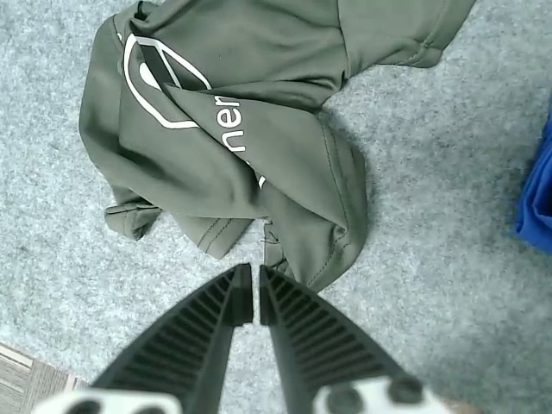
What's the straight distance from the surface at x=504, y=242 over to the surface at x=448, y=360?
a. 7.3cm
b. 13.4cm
a. 7.3cm
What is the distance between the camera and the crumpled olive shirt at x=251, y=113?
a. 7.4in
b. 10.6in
a. 7.4in
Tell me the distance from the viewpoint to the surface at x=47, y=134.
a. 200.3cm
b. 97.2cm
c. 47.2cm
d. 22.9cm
d. 22.9cm
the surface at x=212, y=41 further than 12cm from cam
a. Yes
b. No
a. Yes
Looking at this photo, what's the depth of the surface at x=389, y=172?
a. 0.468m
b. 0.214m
b. 0.214m
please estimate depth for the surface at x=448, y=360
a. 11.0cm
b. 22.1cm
b. 22.1cm
